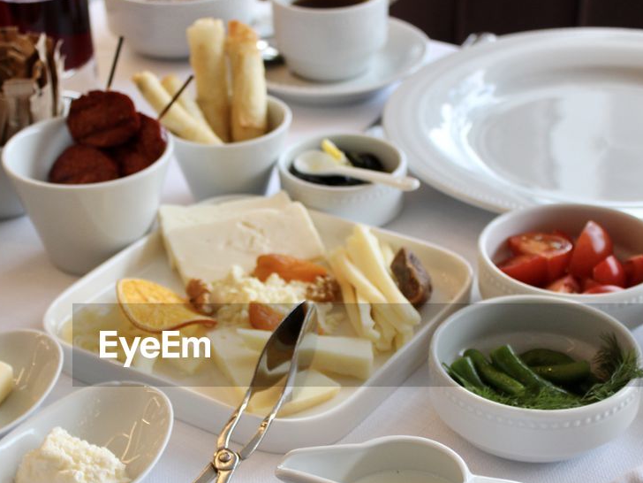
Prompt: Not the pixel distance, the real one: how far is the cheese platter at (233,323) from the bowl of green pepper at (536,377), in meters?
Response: approx. 0.180m

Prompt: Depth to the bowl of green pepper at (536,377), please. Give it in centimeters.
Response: approx. 78.8cm

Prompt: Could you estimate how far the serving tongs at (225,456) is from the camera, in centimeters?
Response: approx. 75.4cm

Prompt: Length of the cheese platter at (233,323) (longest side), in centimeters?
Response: approx. 23.9cm

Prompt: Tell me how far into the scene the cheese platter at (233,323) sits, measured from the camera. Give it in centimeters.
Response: approx. 87.5cm

